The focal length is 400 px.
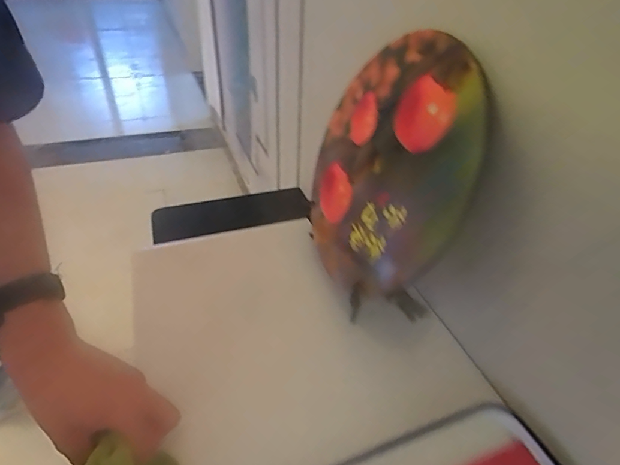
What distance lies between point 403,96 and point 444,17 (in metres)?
0.087

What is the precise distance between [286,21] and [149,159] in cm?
123.3

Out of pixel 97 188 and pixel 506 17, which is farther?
pixel 97 188

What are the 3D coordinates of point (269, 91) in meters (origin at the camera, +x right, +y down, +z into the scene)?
(-0.106, -0.369, 1.040)

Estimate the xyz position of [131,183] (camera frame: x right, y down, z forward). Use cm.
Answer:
(-75.6, -21.0, 168.7)

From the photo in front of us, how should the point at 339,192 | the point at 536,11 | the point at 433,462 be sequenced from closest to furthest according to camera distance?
the point at 536,11 < the point at 433,462 < the point at 339,192

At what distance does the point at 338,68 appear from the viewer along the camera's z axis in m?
0.697

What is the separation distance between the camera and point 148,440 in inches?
12.47

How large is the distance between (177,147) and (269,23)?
120.8cm

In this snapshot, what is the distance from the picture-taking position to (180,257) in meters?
0.561

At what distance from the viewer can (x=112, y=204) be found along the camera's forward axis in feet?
5.341

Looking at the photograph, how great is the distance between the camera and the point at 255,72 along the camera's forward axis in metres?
1.140

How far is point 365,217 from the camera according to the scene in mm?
445

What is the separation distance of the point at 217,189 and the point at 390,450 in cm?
149.2

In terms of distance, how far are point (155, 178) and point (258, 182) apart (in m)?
0.593

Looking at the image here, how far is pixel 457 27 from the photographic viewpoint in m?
0.388

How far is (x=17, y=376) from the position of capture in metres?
0.296

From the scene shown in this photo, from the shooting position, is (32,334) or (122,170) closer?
(32,334)

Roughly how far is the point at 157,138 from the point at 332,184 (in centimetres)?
176.5

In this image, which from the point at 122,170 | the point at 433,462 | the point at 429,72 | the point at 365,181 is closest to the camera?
the point at 433,462

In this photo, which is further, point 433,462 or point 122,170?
point 122,170

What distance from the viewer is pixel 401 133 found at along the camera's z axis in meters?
0.409

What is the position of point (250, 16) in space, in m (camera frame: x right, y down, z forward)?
(-0.162, -0.586, 1.078)
